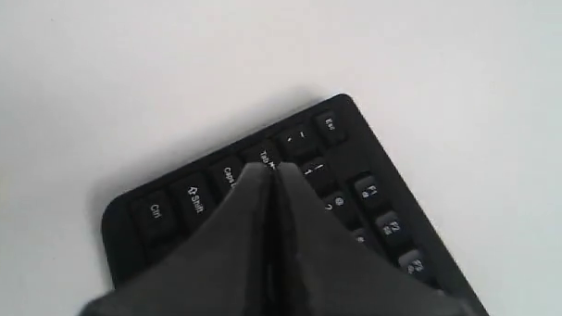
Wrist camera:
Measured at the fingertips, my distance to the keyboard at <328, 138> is 11.0cm.
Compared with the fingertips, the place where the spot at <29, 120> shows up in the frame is higher.
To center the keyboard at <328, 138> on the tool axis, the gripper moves 3.1cm to the right and 2.6cm down.
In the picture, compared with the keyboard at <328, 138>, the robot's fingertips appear lower.
